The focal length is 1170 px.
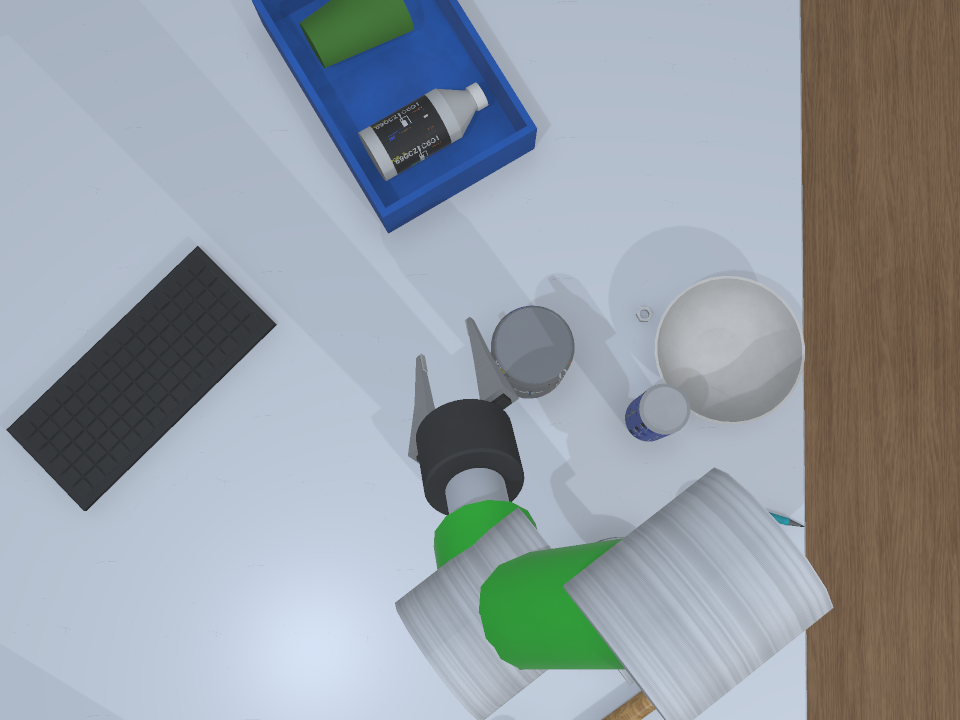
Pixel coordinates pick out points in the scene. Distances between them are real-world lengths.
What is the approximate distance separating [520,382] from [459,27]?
43.5 cm

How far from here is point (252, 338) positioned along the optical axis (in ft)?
4.413

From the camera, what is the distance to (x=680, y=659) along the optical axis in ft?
1.952

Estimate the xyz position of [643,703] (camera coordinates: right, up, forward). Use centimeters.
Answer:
(17.8, -37.5, 128.0)

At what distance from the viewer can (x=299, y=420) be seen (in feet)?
4.419

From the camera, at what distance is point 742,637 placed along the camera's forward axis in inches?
23.70

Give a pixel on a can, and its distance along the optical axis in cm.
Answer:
[657, 413], 121.2 cm

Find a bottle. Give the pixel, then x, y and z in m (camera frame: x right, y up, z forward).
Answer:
(421, 128), at (-0.066, 0.261, 1.323)

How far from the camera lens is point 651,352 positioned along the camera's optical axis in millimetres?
1355

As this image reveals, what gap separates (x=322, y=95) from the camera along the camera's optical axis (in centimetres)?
139.3

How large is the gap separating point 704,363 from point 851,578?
38.15 inches

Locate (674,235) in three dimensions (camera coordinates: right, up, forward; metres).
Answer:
(0.227, 0.146, 1.372)

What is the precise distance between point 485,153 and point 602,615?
79.2 centimetres

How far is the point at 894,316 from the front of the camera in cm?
219.2

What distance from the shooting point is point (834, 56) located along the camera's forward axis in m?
2.257

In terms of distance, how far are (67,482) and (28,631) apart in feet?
0.565

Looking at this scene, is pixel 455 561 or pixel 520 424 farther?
pixel 520 424

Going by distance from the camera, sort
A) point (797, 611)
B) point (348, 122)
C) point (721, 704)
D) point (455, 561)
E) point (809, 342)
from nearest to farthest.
point (797, 611), point (455, 561), point (721, 704), point (348, 122), point (809, 342)

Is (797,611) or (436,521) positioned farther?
(436,521)
